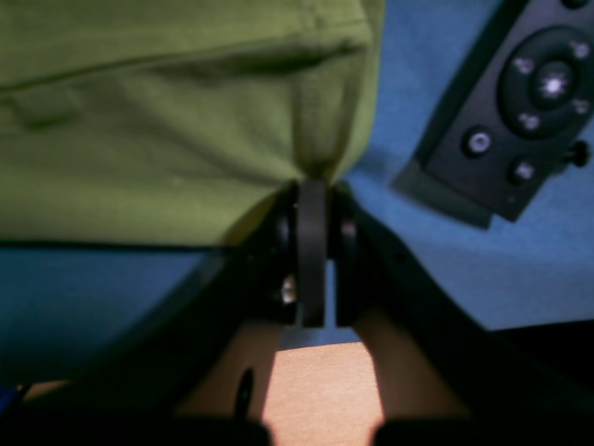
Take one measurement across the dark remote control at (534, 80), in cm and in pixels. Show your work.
Actual size ≈ 4.1 cm
Endpoints: (476, 43), (590, 117)
Apparent size = √((590 − 476)² + (117 − 43)²) = 136 px
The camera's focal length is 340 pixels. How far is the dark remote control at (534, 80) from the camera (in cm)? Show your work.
Depth = focal length × actual size ÷ apparent size = 340 × 4.1 ÷ 136 = 10.2 cm
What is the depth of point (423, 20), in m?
0.101
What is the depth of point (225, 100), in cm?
10.0
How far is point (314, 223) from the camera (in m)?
0.092
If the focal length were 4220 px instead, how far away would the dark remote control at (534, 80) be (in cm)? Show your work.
Depth = focal length × actual size ÷ apparent size = 4220 × 4.1 ÷ 136 = 127.2 cm
